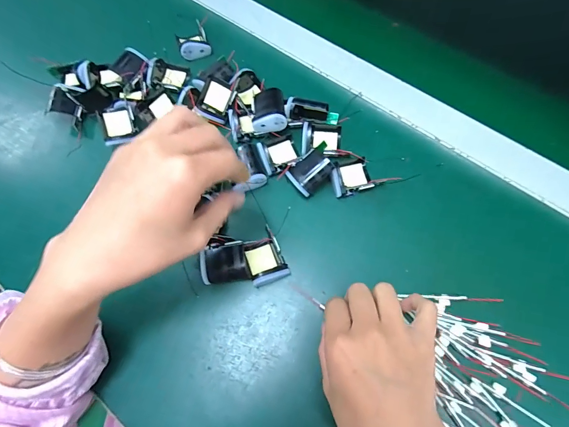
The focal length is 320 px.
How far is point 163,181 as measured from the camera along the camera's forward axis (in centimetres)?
17.1

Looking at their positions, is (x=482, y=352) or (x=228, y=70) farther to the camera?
(x=228, y=70)

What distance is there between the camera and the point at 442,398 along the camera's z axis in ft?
0.866

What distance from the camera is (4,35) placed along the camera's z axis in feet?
2.519

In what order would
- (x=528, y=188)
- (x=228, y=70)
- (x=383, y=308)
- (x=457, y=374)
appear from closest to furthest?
(x=383, y=308)
(x=457, y=374)
(x=528, y=188)
(x=228, y=70)

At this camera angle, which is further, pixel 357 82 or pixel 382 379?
pixel 357 82

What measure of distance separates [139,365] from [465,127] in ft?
1.333

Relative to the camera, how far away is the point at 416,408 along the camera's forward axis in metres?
0.204

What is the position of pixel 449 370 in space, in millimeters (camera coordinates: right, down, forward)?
(138, 131, 271)

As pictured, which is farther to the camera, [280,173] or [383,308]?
[280,173]

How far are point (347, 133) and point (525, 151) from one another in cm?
18.9

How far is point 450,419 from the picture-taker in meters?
0.260

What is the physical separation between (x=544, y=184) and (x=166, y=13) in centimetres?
56.3

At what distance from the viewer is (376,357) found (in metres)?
0.212

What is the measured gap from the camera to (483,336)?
0.278m

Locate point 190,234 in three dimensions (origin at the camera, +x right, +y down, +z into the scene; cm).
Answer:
(-5.6, 1.2, 19.2)

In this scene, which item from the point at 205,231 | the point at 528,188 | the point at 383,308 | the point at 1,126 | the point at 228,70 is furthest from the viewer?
the point at 1,126

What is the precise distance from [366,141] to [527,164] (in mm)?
164

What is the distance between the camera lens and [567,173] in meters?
0.332

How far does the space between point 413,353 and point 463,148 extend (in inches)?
9.04

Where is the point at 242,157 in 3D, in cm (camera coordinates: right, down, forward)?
(-4.5, -6.0, 34.5)

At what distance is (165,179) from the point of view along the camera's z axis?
6.73 inches

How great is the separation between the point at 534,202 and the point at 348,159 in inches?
7.42
